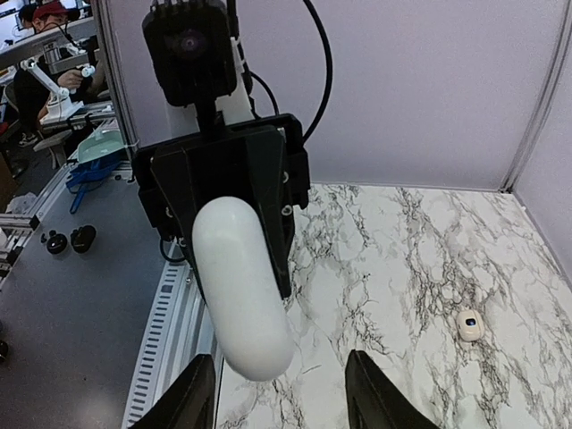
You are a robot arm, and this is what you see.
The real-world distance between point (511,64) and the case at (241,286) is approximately 78.3 centimeters.
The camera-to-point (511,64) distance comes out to 51.3 centimeters.
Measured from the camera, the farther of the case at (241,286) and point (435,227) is point (435,227).
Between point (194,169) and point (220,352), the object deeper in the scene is point (220,352).
